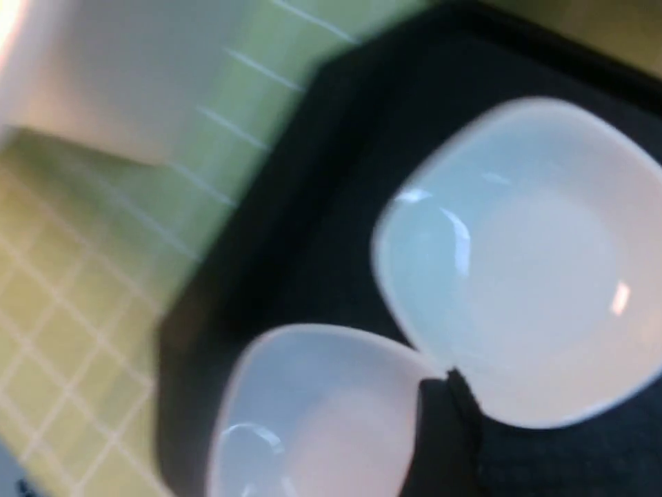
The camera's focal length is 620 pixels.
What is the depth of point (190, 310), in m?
0.34
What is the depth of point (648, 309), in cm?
26.5
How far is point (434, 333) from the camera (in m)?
0.30
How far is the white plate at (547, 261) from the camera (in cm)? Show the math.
True size ~ 14.0 cm
Edges: (435, 153), (657, 376)
Size in pixels = sqrt((657 - 435)**2 + (376 - 153)**2) = 315 px
Depth = focal length * true size / size in pixels = 620 * 14.0 / 315 = 27.6 cm
